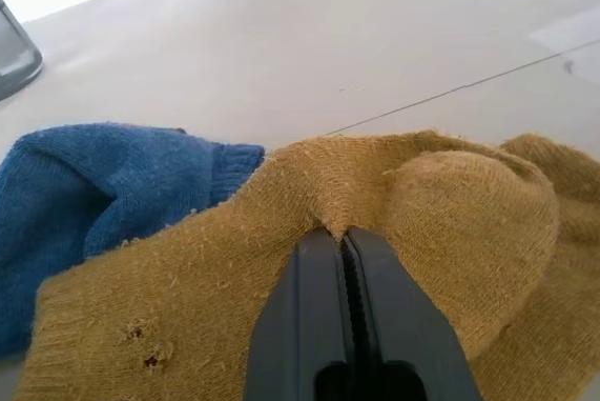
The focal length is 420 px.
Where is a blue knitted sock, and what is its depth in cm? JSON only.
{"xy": [88, 209], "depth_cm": 12.3}
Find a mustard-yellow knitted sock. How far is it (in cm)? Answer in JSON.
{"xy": [219, 284], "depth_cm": 10.2}
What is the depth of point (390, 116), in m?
0.17
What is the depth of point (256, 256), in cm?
10.5
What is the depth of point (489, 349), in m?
0.10
